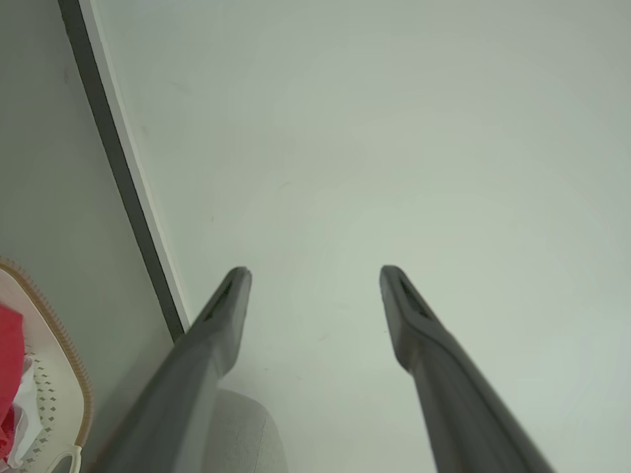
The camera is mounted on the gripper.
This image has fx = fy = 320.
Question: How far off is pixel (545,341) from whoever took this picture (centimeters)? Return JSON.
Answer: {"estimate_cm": 80.2}

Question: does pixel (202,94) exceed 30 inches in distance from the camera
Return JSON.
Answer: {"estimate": false}

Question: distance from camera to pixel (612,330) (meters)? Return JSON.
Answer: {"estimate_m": 0.770}

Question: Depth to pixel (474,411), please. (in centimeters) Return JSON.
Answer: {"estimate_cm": 5.9}

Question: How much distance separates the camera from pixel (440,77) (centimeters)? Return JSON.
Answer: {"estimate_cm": 58.2}

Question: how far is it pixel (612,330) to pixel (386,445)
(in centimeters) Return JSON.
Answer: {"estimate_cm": 72.5}

